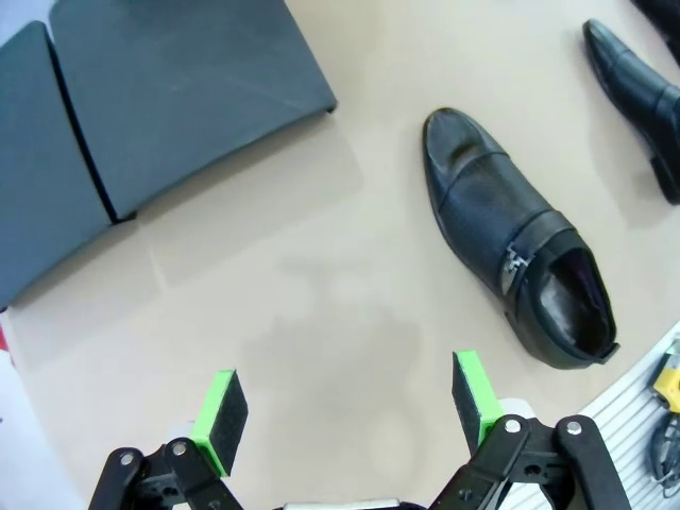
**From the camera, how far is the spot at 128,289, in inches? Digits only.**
13.8

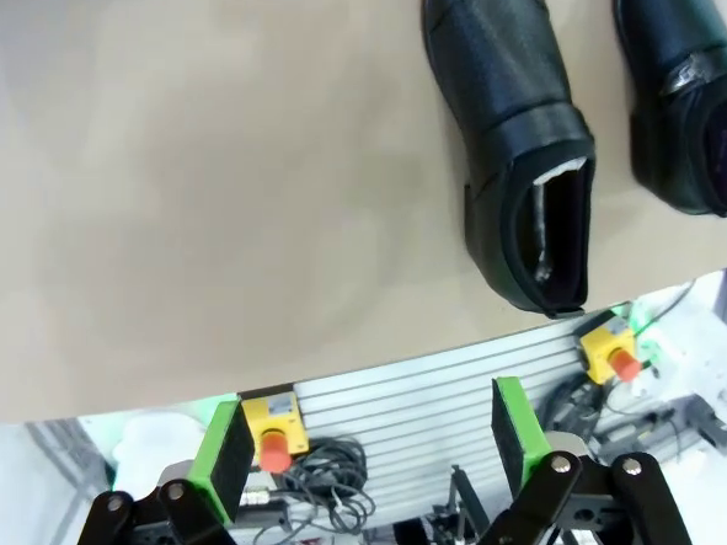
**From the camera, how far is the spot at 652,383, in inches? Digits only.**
25.3

